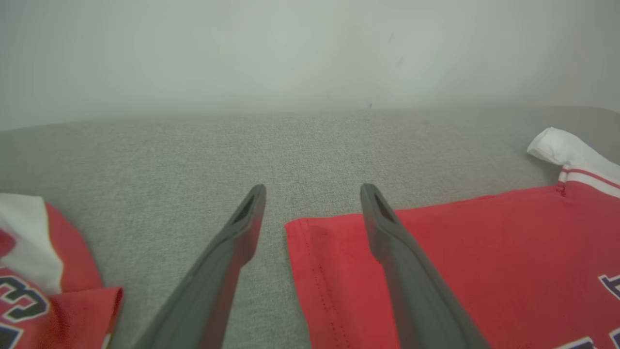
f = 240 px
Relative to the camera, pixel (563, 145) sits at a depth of 9.5 in.
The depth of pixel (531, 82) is 19.5 in.
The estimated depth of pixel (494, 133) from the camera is 11.7 in.
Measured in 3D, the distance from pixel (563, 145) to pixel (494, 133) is 2.8 in.
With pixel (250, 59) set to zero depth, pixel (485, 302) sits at -7.9 in.
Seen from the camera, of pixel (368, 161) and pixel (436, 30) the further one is pixel (436, 30).
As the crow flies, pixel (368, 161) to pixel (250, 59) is 10.0 in.
